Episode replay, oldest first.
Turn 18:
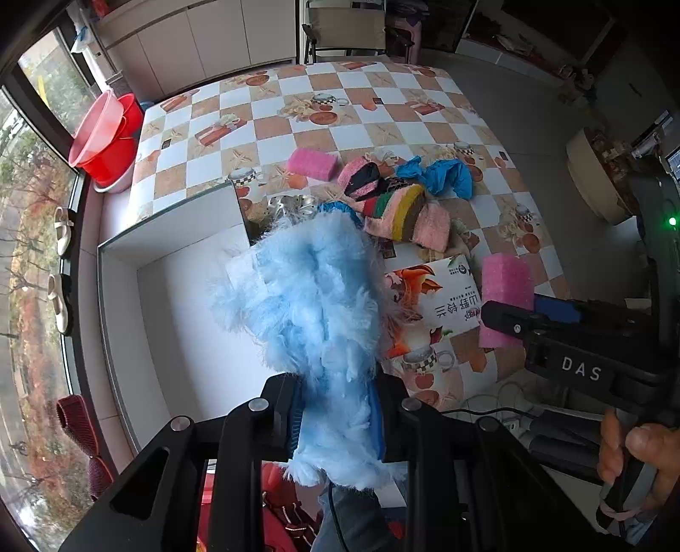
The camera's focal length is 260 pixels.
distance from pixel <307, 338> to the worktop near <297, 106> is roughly 493 millimeters
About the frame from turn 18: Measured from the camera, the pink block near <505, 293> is 156 millimeters away.
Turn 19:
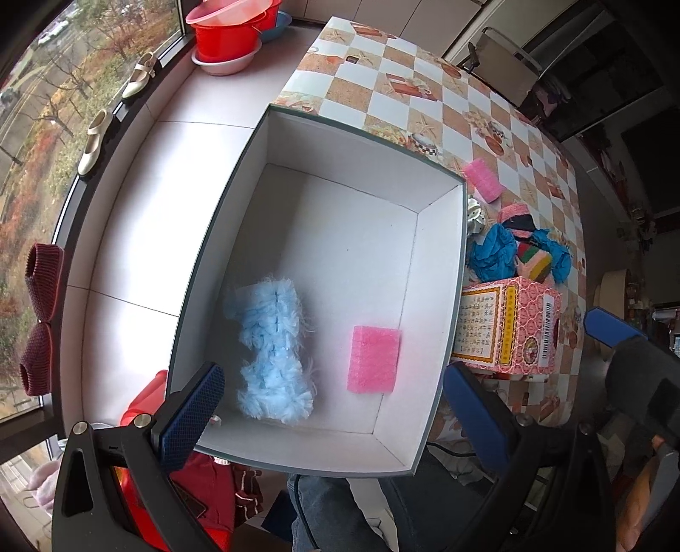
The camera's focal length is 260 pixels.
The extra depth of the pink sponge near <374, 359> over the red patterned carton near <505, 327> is 83 millimeters.
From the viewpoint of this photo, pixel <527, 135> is 418 millimeters away.
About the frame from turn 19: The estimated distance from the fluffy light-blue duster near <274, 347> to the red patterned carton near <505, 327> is 194 millimeters.
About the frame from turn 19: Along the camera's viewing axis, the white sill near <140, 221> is 707 millimeters out.
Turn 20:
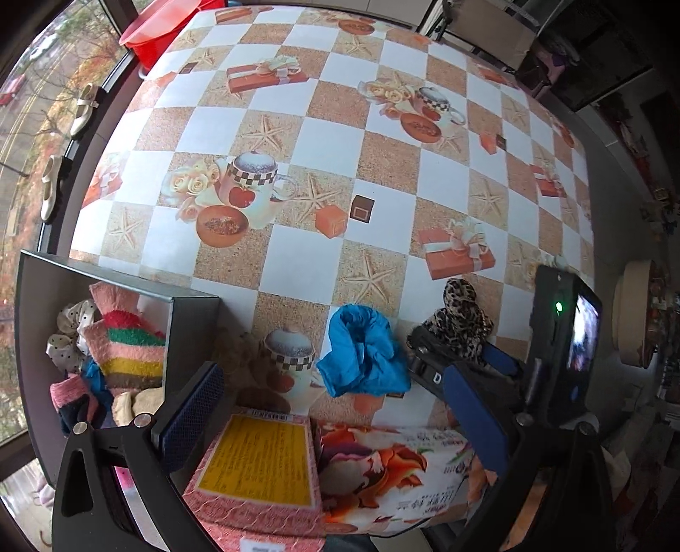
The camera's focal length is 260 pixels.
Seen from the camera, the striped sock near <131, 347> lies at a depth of 164 millimeters.
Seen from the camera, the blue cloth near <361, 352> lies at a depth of 192 millimeters.
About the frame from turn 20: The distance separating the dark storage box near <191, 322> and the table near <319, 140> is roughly 205 millimeters.
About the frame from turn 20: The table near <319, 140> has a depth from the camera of 233 millimeters.
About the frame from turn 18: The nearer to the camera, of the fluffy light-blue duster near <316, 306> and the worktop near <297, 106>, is the fluffy light-blue duster.
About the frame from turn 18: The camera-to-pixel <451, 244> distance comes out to 319 millimeters.
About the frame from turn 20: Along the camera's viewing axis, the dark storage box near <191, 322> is 158 millimeters out.
